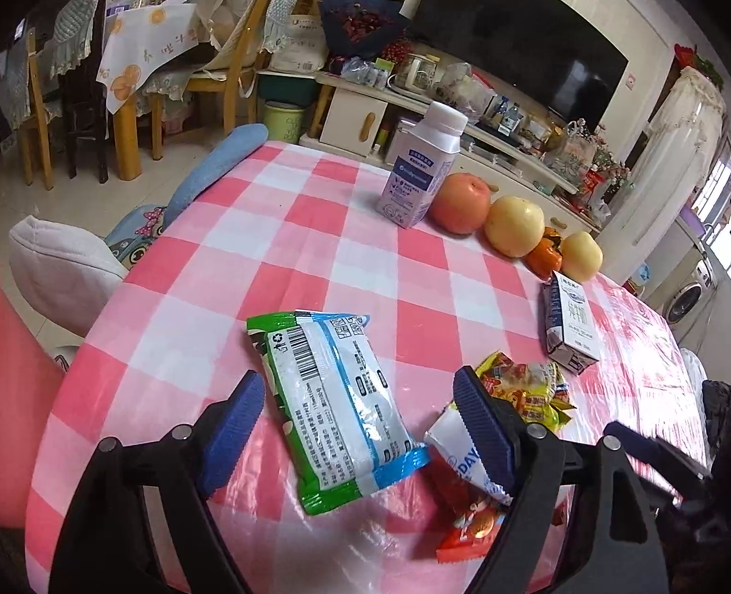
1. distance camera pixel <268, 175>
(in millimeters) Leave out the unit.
297
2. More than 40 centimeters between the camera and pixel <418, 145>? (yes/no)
no
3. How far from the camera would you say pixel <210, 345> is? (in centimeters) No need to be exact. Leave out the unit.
16
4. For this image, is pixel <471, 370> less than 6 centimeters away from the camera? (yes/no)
no
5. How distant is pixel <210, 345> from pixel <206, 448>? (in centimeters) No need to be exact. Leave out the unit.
11
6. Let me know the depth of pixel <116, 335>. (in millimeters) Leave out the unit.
133
